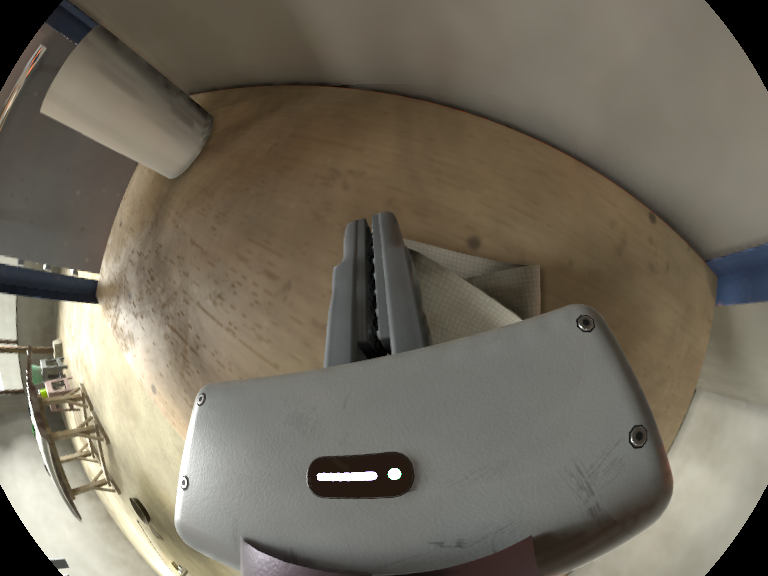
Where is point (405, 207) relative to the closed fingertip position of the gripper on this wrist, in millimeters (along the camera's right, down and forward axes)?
(21, -20, 44)

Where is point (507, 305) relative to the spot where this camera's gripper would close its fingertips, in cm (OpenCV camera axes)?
(8.5, 5.1, 1.5)

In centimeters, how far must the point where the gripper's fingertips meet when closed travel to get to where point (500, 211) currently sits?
9.6

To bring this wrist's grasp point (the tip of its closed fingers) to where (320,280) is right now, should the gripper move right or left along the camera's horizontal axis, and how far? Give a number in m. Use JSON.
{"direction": "left", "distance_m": 0.042}

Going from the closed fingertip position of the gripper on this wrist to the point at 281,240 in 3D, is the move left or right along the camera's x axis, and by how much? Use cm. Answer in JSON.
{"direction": "left", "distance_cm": 8.0}

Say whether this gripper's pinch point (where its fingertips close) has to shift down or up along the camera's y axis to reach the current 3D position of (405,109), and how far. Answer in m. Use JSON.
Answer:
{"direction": "up", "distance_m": 0.120}

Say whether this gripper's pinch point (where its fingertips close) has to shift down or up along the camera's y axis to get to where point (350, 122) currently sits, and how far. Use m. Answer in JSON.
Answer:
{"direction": "up", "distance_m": 0.112}

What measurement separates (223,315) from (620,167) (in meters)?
0.38

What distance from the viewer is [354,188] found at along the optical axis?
0.19 m

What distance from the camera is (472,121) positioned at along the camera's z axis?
0.18m

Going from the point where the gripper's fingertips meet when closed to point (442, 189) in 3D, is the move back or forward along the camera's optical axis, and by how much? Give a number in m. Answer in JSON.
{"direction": "forward", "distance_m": 0.040}

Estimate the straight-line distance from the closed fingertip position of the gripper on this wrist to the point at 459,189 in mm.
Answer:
79

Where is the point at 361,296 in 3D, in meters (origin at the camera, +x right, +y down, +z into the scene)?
(-0.007, 0.003, 0.083)

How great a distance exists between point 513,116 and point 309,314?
0.23 meters

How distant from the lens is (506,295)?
15.6 cm

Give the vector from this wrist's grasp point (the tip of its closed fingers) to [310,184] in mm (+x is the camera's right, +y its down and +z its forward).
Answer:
(-57, -49, 62)

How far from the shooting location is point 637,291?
0.14 metres

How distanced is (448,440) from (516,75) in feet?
0.70

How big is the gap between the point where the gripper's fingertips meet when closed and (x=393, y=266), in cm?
6.3

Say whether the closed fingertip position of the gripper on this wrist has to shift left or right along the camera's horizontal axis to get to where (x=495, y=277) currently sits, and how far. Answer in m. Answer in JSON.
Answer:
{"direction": "right", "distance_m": 0.079}
